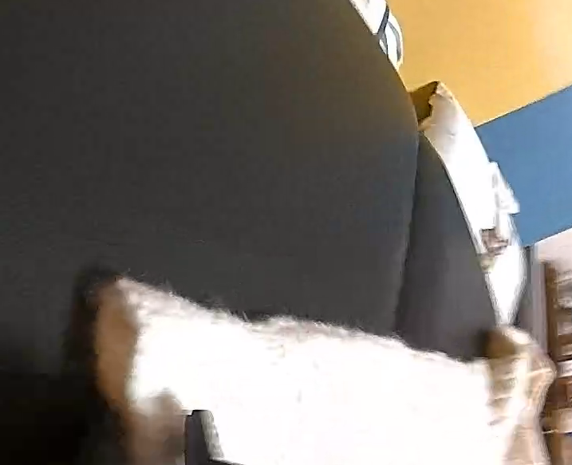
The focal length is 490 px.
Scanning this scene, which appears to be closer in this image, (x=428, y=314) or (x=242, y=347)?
(x=242, y=347)

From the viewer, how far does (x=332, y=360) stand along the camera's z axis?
18.4 cm

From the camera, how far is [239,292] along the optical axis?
16.7 centimetres

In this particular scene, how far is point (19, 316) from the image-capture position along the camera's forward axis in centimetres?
10.2

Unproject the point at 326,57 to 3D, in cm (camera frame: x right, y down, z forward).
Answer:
(2.9, -10.6, 28.8)

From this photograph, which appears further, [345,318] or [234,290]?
[345,318]

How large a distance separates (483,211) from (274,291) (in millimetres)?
826

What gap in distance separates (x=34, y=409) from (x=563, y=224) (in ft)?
4.253

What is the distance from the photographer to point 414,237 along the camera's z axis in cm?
32.5

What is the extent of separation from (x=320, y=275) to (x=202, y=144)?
0.078 metres

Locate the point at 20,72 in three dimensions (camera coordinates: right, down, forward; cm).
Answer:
(-7.0, -4.7, 11.7)

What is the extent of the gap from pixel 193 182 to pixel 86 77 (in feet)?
0.160

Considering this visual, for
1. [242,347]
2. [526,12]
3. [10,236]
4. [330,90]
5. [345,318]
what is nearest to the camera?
[10,236]

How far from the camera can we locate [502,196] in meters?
0.963

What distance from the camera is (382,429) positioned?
0.211m

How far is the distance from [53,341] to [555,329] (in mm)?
1638

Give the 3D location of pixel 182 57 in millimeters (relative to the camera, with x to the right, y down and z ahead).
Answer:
(-35, -66, 174)

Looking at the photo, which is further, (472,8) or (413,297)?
(472,8)

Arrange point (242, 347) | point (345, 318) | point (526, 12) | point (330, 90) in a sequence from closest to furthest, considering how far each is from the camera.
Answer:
point (242, 347) < point (345, 318) < point (330, 90) < point (526, 12)

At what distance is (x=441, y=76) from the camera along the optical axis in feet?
3.111

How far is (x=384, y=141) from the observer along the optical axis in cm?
32.3

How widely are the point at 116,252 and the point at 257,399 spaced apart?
64 mm

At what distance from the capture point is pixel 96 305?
0.120m
